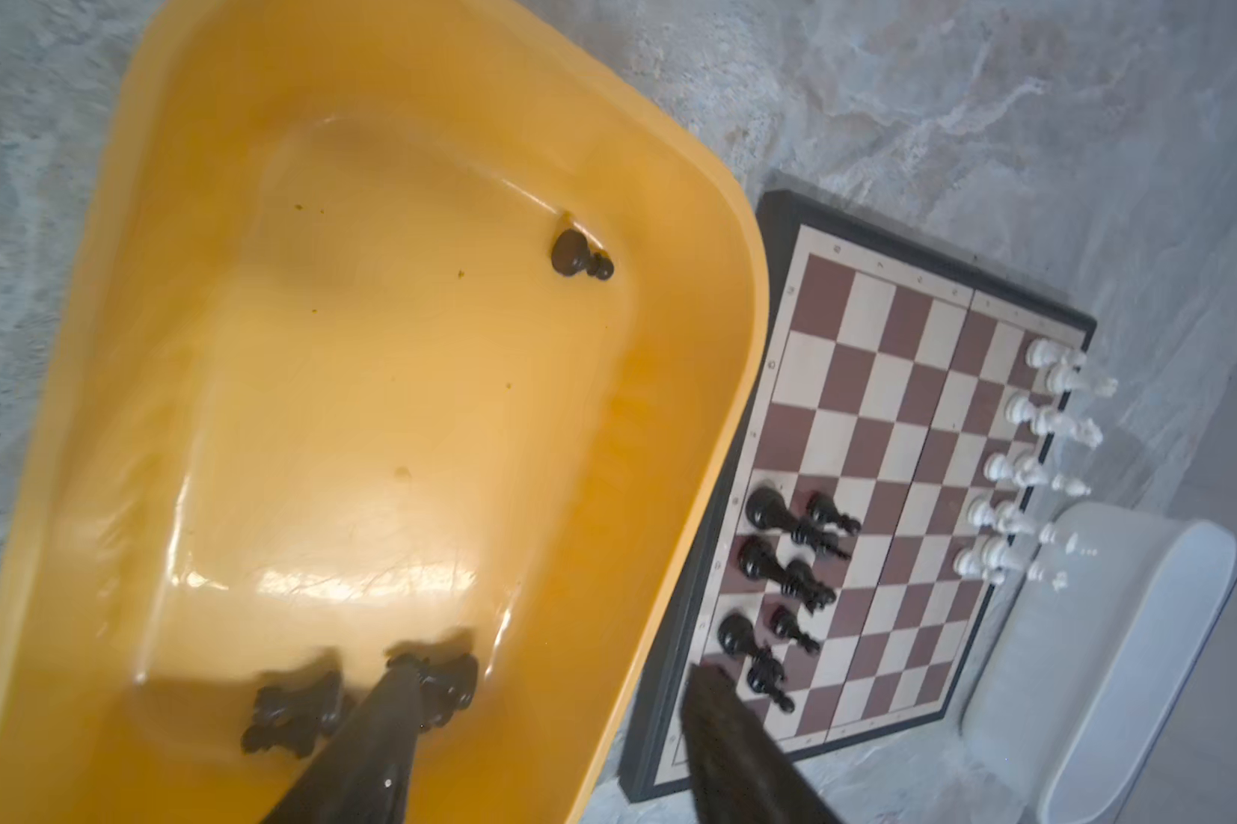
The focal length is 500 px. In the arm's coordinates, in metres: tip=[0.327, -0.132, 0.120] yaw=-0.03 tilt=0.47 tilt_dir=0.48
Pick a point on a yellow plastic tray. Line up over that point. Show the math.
Yellow plastic tray: pixel (373, 439)
Going straight down, the gripper lands at: (428, 480)
Offset right in the image ≈ -0.019 m
Offset up in the image ≈ 0.017 m
Image right, in the arm's axes = (cos(yaw), sin(yaw)) = (cos(-0.03), sin(-0.03)) = (1.000, -0.030)
Image up, in the arm's axes = (-sin(yaw), cos(yaw)) = (0.030, 1.000)
Move = offset right × image right + offset up × image up = -0.019 × (1.000, -0.030) + 0.017 × (0.030, 1.000) = (-0.018, 0.018) m
Target = tip + move = (0.327, -0.132) + (-0.018, 0.018) = (0.309, -0.114) m
Length of the move = √((-0.018)² + 0.018²) = 0.025 m
Lined up before the move (within 0.02 m)? 0.025 ≥ 0.02, so no
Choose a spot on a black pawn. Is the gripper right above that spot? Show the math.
Black pawn: pixel (787, 629)
Going straight down, the gripper lands at: (428, 480)
Offset right in the image ≈ 0.180 m
Offset up in the image ≈ -0.101 m
Image right, in the arm's axes = (cos(yaw), sin(yaw)) = (cos(-0.03), sin(-0.03)) = (1.000, -0.030)
Image up, in the arm's axes = (-sin(yaw), cos(yaw)) = (0.030, 1.000)
Move = offset right × image right + offset up × image up = 0.180 × (1.000, -0.030) + (-0.101) × (0.030, 1.000) = (0.177, -0.106) m
Target = tip + move = (0.327, -0.132) + (0.177, -0.106) = (0.504, -0.238) m
Length of the move = √(0.177² + (-0.106)²) = 0.206 m
Lined up (within 0.02 m)? 0.206 ≥ 0.02, so no
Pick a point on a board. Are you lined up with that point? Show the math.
Board: pixel (891, 373)
Going straight down, the gripper lands at: (428, 480)
Offset right in the image ≈ 0.237 m
Offset up in the image ≈ 0.024 m
Image right, in the arm's axes = (cos(yaw), sin(yaw)) = (cos(-0.03), sin(-0.03)) = (1.000, -0.030)
Image up, in the arm's axes = (-sin(yaw), cos(yaw)) = (0.030, 1.000)
Move = offset right × image right + offset up × image up = 0.237 × (1.000, -0.030) + 0.024 × (0.030, 1.000) = (0.238, 0.017) m
Target = tip + move = (0.327, -0.132) + (0.238, 0.017) = (0.565, -0.115) m
Length of the move = √(0.238² + 0.017²) = 0.239 m
Lined up (within 0.02 m)? 0.239 ≥ 0.02, so no
